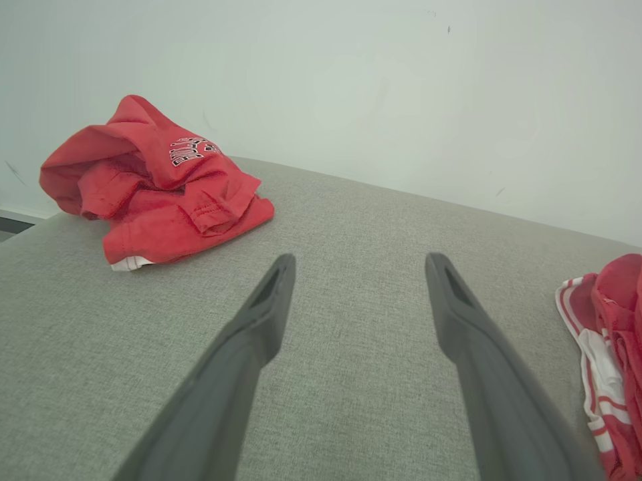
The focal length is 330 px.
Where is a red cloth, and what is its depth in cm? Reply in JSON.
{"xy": [138, 174], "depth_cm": 28.2}
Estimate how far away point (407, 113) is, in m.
0.583
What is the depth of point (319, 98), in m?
0.581
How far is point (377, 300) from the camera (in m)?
0.276
